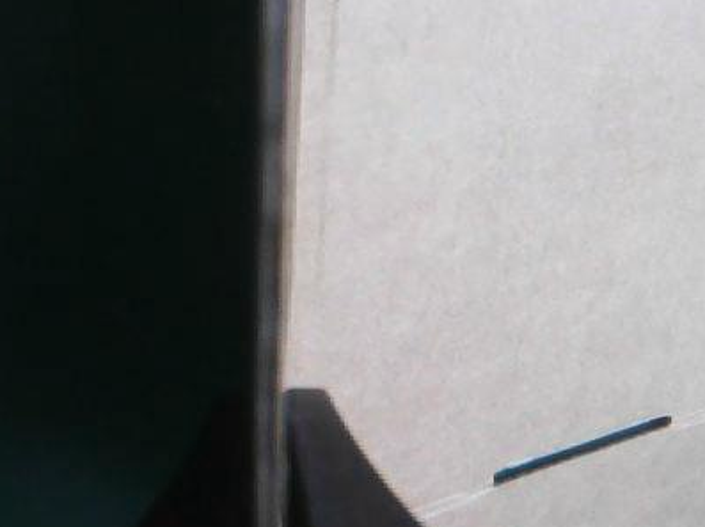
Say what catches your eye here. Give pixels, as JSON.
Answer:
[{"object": "base panel", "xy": [553, 164]}]

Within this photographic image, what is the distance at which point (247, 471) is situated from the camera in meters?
0.09

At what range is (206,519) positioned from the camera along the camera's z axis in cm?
8.4

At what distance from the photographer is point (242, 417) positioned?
10.7cm

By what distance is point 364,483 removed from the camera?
0.09 meters

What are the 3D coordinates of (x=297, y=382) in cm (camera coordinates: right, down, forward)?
(-1.1, 2.4, 18.1)

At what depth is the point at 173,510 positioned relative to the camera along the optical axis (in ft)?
0.28

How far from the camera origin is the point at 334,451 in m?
0.10

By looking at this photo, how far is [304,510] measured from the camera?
87 mm

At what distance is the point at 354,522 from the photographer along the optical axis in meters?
0.08
